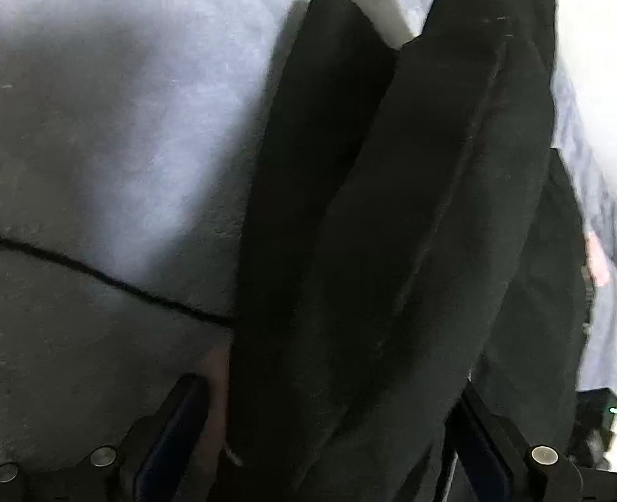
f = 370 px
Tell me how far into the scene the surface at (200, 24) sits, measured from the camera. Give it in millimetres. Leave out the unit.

88

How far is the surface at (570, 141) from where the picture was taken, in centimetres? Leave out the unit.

55.9

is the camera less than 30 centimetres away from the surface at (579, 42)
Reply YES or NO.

NO

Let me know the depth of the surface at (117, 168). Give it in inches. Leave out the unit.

3.1

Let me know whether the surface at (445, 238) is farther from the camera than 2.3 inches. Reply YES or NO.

YES

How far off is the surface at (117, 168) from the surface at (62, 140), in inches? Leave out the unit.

0.6

